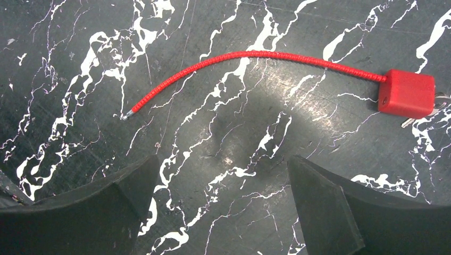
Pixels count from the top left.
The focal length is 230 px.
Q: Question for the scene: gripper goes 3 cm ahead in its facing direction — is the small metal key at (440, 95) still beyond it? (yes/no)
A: Yes.
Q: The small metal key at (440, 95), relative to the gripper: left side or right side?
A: Right.
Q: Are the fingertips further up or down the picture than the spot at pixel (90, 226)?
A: Up.
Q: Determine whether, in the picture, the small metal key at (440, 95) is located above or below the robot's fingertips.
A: Above.
